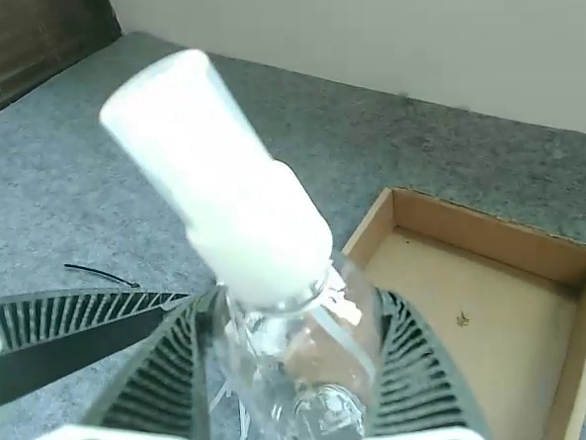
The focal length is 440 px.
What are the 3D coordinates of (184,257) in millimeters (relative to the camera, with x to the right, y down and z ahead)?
(-88, 31, 367)

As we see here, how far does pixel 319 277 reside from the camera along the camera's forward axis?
8.8 cm

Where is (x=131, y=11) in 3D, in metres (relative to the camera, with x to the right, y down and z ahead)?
(-0.223, -0.289, 0.629)

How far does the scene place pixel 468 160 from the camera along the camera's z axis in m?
0.387

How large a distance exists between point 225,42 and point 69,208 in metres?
0.280

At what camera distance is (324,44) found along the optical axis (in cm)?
47.9

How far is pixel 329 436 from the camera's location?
0.350ft

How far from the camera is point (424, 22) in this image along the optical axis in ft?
1.308

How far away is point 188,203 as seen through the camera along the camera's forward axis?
70 millimetres

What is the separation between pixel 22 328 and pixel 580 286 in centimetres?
30.6

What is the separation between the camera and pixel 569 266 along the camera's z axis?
0.280 meters

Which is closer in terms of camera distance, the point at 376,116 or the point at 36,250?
the point at 36,250

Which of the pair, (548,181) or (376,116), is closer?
(548,181)

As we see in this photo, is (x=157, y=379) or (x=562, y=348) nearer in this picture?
(x=157, y=379)

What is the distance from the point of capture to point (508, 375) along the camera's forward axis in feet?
0.860

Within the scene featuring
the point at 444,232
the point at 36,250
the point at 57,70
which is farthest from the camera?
the point at 57,70

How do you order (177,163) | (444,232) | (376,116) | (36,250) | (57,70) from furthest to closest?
1. (57,70)
2. (376,116)
3. (36,250)
4. (444,232)
5. (177,163)

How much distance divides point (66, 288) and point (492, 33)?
0.409m

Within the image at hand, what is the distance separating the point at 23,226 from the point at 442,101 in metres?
0.418

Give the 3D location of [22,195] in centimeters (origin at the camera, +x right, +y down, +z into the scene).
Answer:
(-26.7, -2.5, 45.4)

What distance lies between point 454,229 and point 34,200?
0.390 metres

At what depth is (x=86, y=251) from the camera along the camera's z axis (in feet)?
1.275
